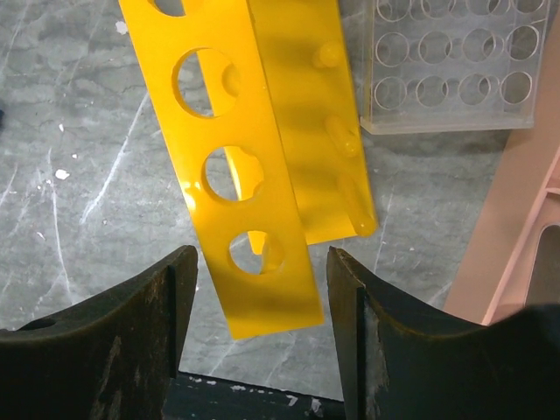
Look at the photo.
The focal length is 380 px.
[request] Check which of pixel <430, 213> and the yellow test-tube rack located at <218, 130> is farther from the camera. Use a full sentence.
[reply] Out of pixel <430, 213> and the yellow test-tube rack located at <218, 130>, the one further from the camera is pixel <430, 213>.
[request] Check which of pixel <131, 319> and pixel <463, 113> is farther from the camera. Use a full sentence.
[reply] Out of pixel <131, 319> and pixel <463, 113>, the one further from the camera is pixel <463, 113>.
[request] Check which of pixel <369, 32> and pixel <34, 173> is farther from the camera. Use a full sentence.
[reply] Out of pixel <369, 32> and pixel <34, 173>, the one further from the camera is pixel <34, 173>.
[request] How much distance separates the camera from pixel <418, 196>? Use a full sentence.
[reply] Relative to the camera, pixel <418, 196> sits at a depth of 226 mm.
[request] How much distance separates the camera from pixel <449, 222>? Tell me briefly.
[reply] The distance from the camera to pixel <449, 222> is 231 mm.
